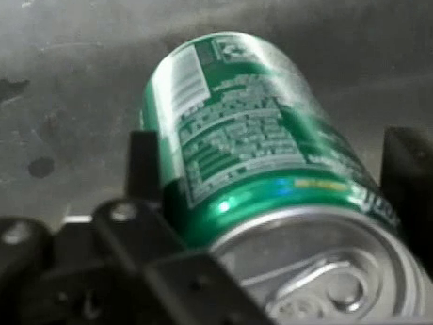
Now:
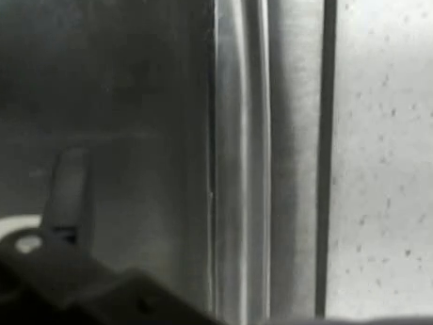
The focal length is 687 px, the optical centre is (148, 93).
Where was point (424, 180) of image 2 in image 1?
out of view
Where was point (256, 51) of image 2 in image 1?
out of view
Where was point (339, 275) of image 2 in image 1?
out of view
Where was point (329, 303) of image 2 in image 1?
out of view
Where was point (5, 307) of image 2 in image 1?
on the gripper
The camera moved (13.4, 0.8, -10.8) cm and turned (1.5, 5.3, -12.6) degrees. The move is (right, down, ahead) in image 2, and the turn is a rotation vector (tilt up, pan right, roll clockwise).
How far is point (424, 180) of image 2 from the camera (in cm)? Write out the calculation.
Match in image 1: out of view, so can't triangulate
Depth by eye ≈ 30.6 cm
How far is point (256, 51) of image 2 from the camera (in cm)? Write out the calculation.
Match in image 1: out of view, so can't triangulate
Depth by eye ≈ 28.8 cm
